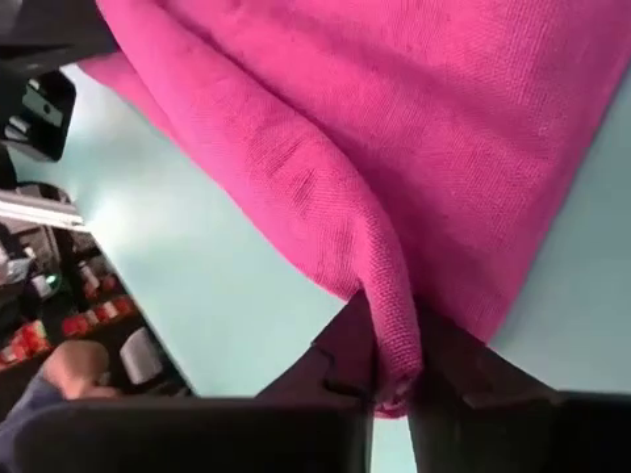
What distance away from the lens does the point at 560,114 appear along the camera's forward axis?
9.1 cm

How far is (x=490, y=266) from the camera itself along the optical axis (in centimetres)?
10.8

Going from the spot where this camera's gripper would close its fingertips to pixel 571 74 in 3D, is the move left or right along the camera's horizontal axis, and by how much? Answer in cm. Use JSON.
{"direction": "right", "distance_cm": 3.7}

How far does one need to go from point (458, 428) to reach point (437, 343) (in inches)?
0.67

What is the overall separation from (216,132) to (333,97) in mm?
39

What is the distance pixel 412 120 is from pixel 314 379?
0.078 metres

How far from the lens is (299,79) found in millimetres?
137

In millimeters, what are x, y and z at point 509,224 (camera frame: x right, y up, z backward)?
(48, 3, -103)

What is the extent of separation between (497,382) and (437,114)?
0.240 ft

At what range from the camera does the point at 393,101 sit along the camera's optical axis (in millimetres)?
117

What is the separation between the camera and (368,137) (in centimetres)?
12.2

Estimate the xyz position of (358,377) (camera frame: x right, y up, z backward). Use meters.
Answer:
(0.006, -0.021, -0.063)

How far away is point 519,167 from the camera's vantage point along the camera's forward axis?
98 millimetres

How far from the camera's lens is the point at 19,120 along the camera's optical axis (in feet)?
0.807

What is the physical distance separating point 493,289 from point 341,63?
7.9 cm

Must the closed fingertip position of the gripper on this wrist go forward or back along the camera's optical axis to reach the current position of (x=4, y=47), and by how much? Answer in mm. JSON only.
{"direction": "forward", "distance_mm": 88}

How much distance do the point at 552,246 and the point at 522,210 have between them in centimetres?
1.9

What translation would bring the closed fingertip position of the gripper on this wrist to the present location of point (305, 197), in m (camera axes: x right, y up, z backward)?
(-0.020, 0.030, -0.009)

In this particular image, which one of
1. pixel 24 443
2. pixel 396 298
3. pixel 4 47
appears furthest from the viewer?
pixel 4 47

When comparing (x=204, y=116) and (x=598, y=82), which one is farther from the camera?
(x=204, y=116)

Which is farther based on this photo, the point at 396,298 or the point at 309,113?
the point at 309,113

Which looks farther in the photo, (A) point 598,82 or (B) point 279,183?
(B) point 279,183

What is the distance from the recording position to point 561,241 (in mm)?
109

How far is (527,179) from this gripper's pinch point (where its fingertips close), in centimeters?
4.7

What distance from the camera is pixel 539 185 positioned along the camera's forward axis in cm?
9.8

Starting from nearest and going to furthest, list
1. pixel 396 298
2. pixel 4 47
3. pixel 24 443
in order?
pixel 24 443
pixel 396 298
pixel 4 47

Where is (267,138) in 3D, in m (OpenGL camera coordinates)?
(-0.014, 0.029, -0.130)
